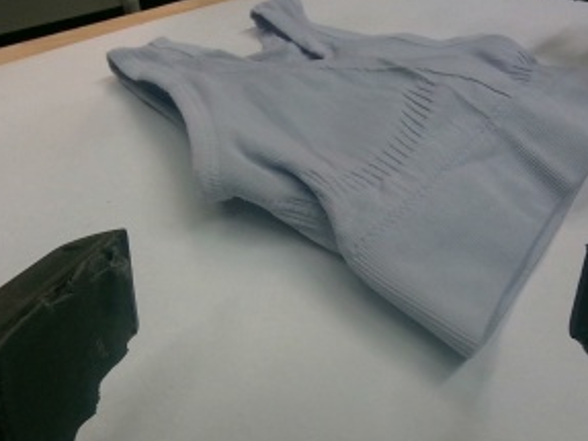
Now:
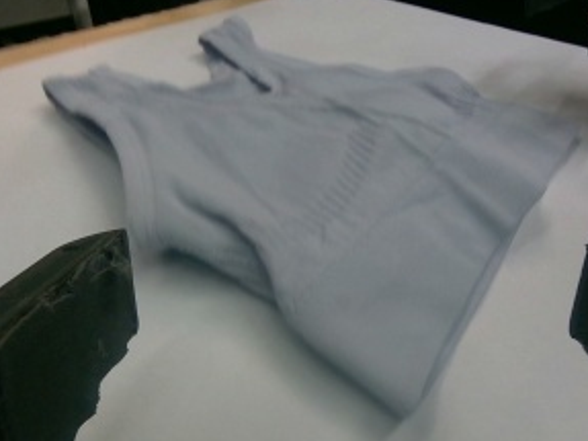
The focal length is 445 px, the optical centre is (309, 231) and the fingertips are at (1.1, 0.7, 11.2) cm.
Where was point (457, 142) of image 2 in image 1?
[518, 101]
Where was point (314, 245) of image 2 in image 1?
[373, 195]
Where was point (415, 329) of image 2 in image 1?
[476, 277]
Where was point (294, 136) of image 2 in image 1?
[350, 95]
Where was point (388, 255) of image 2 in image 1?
[447, 207]
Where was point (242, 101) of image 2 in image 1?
[298, 64]
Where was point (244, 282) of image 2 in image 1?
[304, 230]
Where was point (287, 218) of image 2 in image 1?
[346, 170]
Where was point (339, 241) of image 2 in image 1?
[398, 192]
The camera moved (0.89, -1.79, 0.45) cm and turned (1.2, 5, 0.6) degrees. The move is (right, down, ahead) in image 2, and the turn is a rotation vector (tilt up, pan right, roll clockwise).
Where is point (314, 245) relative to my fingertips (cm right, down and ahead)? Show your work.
Same point in image 1: (373, 195)
Lens distortion: small
Corrected for the turn = (373, 195) rotated by (-1.2, -5, -0.6) degrees = (333, 204)
Disparity in y = 204 - 245 = -41 px
Pixels from centre = 204 - 231 = -27 px
Depth = (focal length × move down - pixels from centre × move ahead) / disparity = (445 × (-1.79) - (-27) × 0.45) / (-41) = (-796.55 - (-12.15)) / (-41) = -784.4 / (-41) = 19.1 cm
Right of the camera = (x - centre x) × depth / focal length = (314 - 309) × 19.1 / 445 = 0.2 cm
Down from the camera = (y - centre y) × depth / focal length = (245 - 231) × 19.1 / 445 = 0.6 cm
From the fingertips = (right, down, depth) - fingertips = (0.2, 0.6, 19.1) - (1.1, 0.7, 11.2) = (-0.9, -0.1, 7.9) cm
Between the fingers? no
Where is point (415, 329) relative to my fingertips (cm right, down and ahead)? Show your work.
Same point in image 1: (476, 277)
Lens distortion: small
Corrected for the turn = (476, 277) rotated by (-1.2, -5, -0.6) degrees = (434, 284)
Disparity in y = 284 - 329 = -45 px
Pixels from centre = 284 - 231 = 53 px
Depth = (focal length × move down - pixels from centre × move ahead) / disparity = (445 × (-1.79) - 53 × 0.45) / (-45) = (-796.55 - 23.85) / (-45) = -820.4 / (-45) = 18.2 cm
Right of the camera = (x - centre x) × depth / focal length = (415 - 309) × 18.2 / 445 = 4.3 cm
Down from the camera = (y - centre y) × depth / focal length = (329 - 231) × 18.2 / 445 = 4.0 cm
From the fingertips = (right, down, depth) - fingertips = (4.3, 4.0, 18.2) - (1.1, 0.7, 11.2) = (3.2, 3.3, 7.0) cm
Between the fingers? no
